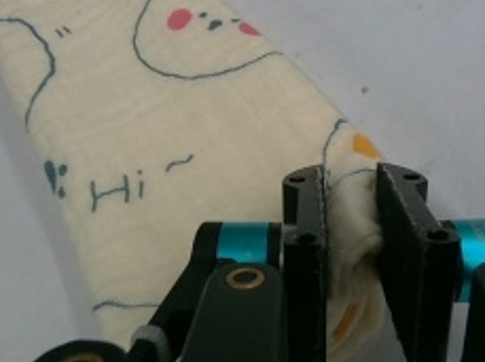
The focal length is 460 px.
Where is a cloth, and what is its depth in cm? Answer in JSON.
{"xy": [172, 115], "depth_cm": 13.1}
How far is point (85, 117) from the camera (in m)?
0.138
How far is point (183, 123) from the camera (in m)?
0.128
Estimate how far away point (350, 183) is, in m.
0.099
